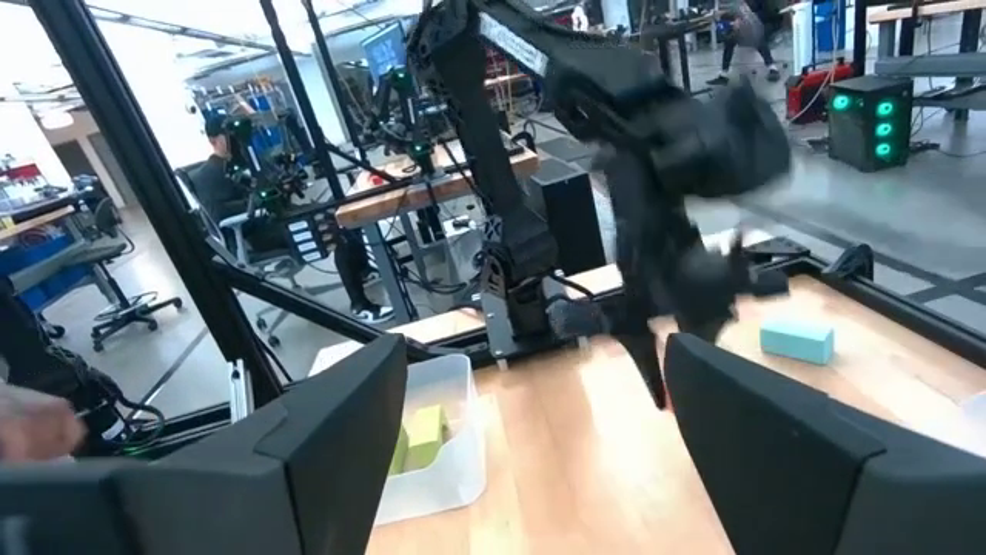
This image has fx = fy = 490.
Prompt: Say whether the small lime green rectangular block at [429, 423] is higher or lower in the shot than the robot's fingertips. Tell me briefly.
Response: In the shot, the small lime green rectangular block at [429, 423] appears lower than the robot's fingertips.

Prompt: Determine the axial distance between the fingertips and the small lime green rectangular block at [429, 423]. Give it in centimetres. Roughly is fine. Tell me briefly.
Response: Roughly 33 cm ahead of the tips.

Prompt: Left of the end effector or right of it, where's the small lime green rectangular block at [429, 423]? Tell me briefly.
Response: left

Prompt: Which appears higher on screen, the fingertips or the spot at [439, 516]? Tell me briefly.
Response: The fingertips are higher in the 2D image.

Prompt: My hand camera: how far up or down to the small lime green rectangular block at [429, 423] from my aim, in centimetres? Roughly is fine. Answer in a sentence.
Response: Move 27 cm down.

